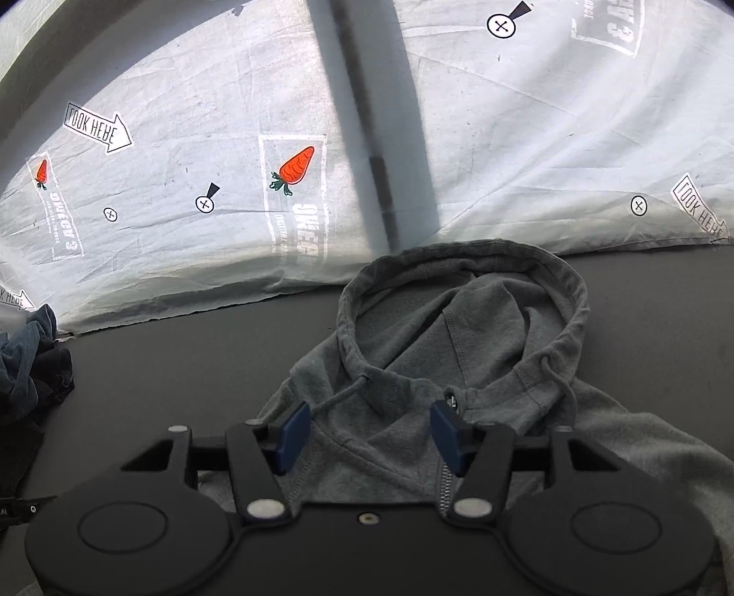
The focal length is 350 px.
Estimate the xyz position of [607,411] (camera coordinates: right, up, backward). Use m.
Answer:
(0.166, -0.075, -0.193)

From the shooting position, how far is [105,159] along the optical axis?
1.218ft

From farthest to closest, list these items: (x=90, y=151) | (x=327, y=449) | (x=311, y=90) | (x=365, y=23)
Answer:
(x=90, y=151)
(x=311, y=90)
(x=365, y=23)
(x=327, y=449)

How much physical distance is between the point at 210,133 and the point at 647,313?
510mm

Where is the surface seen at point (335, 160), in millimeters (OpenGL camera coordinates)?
(-33, 147, -358)

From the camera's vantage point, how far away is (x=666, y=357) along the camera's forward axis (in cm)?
22.1

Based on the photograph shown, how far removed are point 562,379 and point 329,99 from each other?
32.5cm

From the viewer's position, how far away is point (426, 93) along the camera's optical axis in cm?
29.9

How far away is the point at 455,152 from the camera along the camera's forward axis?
334mm

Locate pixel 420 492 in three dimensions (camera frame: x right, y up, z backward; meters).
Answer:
(0.032, -0.115, -0.185)

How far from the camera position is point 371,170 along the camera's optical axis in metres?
0.36

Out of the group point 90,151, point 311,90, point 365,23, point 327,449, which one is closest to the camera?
point 327,449

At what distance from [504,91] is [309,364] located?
1.018 ft

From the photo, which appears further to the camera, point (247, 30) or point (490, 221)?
point (490, 221)

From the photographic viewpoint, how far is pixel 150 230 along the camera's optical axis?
0.45 meters

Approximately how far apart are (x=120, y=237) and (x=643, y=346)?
2.275 ft

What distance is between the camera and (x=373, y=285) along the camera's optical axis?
0.37 meters

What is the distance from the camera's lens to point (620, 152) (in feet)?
1.02

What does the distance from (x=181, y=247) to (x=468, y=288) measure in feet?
1.33

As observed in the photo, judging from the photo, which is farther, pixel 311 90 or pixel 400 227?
pixel 400 227

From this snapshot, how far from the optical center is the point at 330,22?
26.4 centimetres

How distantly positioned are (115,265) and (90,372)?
189mm

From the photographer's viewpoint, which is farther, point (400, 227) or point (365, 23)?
point (400, 227)
